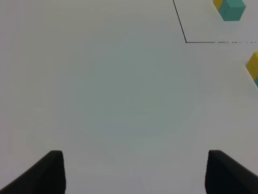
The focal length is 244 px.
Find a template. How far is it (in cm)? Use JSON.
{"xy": [230, 8], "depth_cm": 49.6}
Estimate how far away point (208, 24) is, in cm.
50.5
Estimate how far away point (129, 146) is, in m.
0.325
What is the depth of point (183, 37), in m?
0.476
